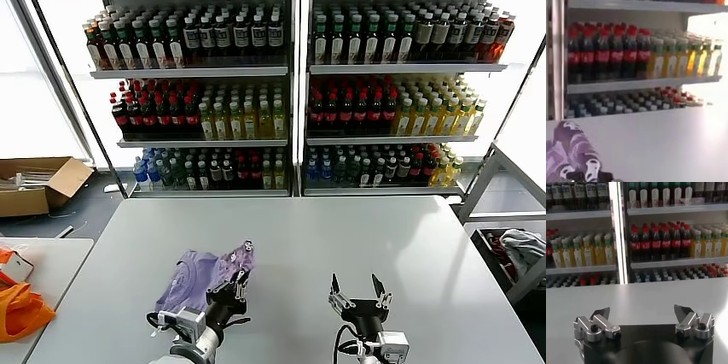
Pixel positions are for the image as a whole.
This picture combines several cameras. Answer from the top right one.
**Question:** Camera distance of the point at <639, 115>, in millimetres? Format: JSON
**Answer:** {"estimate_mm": 684}

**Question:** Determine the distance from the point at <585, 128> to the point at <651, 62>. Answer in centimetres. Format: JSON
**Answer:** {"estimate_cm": 81.6}

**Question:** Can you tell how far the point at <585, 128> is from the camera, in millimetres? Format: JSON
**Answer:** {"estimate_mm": 566}

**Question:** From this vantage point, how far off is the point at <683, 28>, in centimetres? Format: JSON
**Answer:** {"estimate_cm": 181.0}

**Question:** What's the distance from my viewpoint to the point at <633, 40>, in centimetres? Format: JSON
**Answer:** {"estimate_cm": 124.0}

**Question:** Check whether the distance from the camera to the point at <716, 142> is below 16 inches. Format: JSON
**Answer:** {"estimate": false}

